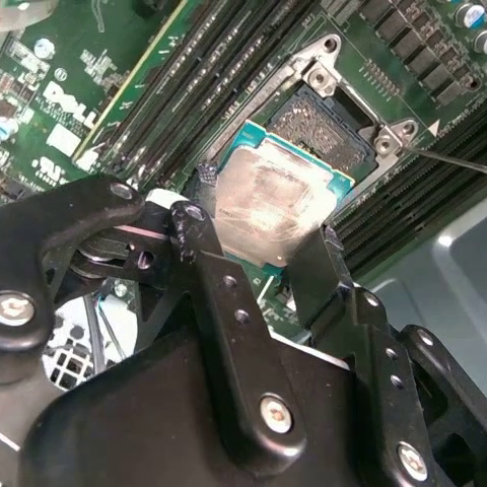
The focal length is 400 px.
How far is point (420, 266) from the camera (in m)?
0.225
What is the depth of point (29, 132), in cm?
19.6
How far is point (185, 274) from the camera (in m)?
0.094
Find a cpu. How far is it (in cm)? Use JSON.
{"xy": [269, 197], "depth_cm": 14.6}
